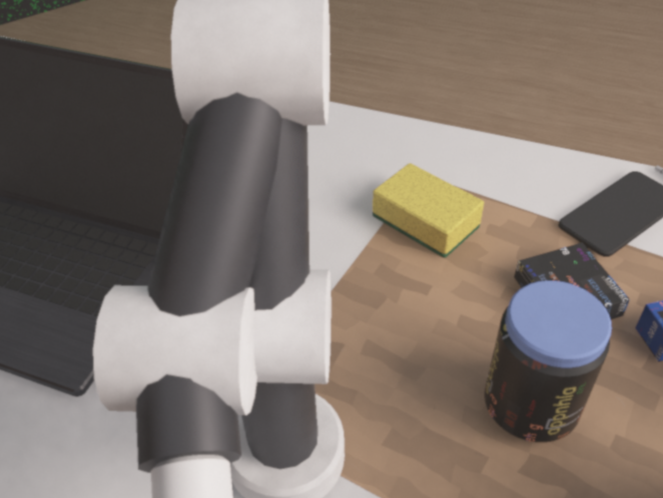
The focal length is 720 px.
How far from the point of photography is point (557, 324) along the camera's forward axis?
569 mm

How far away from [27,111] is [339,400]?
48.5cm

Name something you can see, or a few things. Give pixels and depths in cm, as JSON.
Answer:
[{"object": "laptop", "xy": [45, 206], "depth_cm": 85.1}, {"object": "sponge", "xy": [427, 209], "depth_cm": 79.1}, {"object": "phone", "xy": [620, 213], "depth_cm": 82.5}, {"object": "jar", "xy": [546, 360], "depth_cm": 55.6}]

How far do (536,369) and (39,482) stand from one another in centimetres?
43.2

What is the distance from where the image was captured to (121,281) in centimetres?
76.5

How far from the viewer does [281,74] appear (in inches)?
15.89

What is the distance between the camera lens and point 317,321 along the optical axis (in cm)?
45.9

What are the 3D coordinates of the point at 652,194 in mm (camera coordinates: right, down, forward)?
(370, -63, 846)

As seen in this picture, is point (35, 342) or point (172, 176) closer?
point (35, 342)

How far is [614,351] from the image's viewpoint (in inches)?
27.72

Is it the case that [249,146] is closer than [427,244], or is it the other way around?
[249,146]

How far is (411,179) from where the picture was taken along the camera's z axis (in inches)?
32.55

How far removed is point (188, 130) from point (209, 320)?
0.377ft

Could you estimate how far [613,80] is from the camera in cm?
238.7

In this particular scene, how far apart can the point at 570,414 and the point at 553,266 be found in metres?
0.187

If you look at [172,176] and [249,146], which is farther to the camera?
[172,176]

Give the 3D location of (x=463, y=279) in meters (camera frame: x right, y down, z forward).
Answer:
(0.141, 0.032, 0.773)

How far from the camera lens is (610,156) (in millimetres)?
2118
